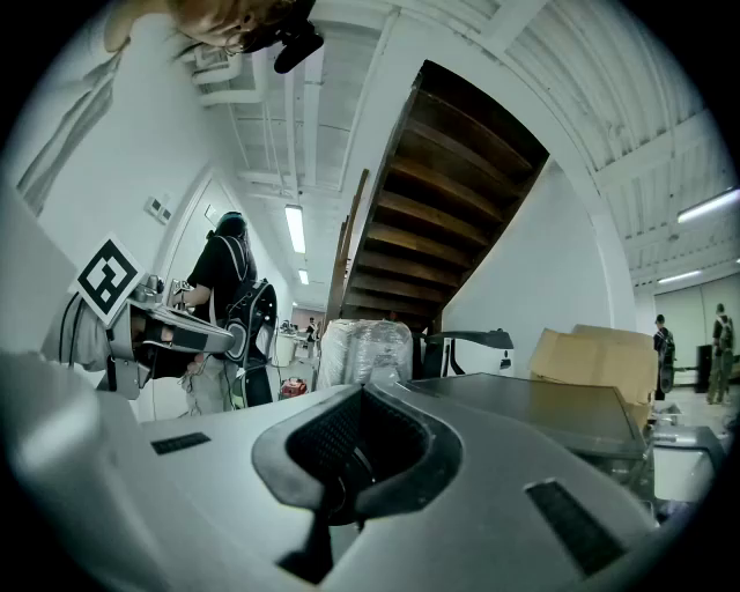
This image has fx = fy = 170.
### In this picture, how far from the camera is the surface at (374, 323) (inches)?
40.7 inches

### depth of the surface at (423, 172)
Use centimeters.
109.7 centimeters

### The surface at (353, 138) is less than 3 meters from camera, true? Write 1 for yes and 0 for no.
1

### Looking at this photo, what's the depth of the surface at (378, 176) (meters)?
1.088 meters

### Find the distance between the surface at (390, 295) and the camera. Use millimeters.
2067 millimeters

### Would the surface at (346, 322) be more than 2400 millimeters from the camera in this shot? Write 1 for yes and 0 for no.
0

